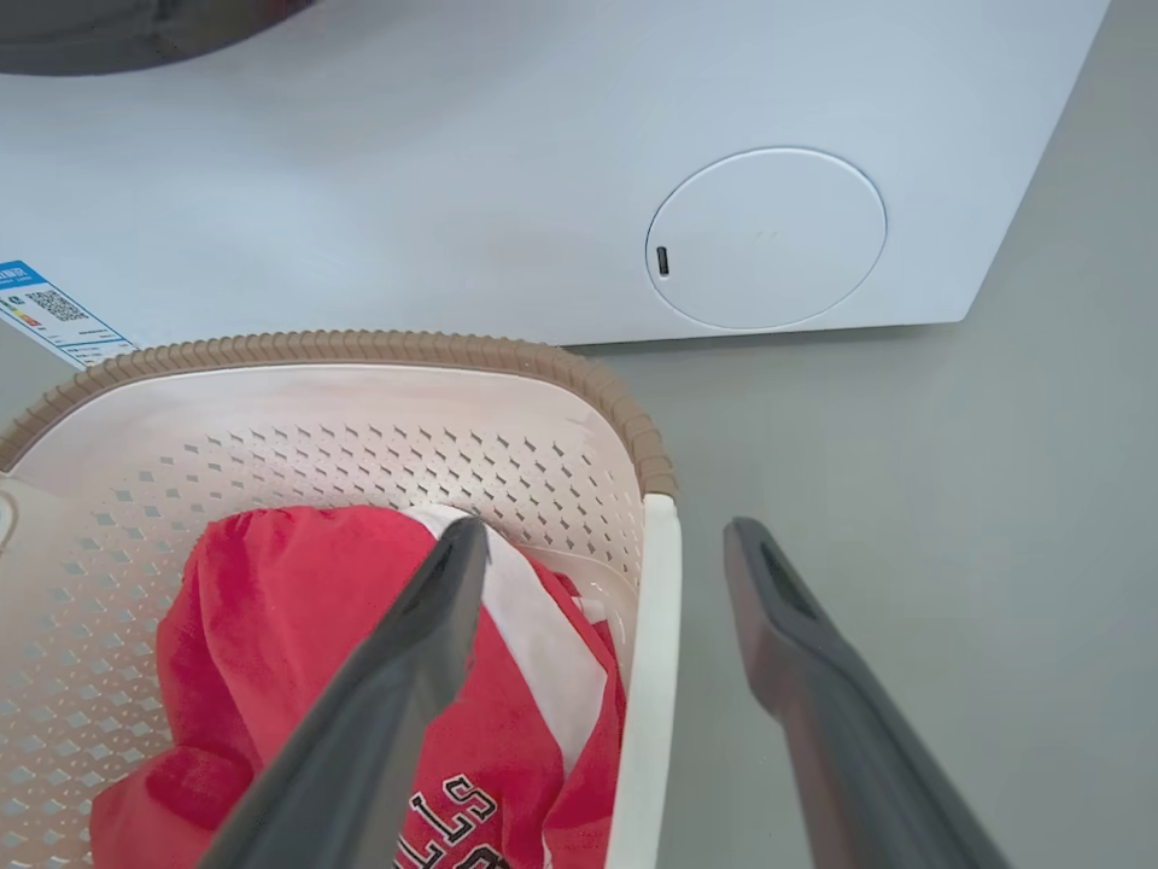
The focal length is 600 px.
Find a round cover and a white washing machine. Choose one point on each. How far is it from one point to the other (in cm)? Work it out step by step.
Round cover: at (765, 237), depth ≈ 30.1 cm
White washing machine: at (426, 180), depth ≈ 28.7 cm
Offset across the image ≈ 16.9 cm
Depth offset = 30.1 − 28.7 = 1.4 cm
Total distance = √(offset across the image² + depth offset²) = √(16.9² + 1.4²) = 17.0 cm
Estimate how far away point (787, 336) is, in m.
0.38
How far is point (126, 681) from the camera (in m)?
0.27
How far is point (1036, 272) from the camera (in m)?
0.36
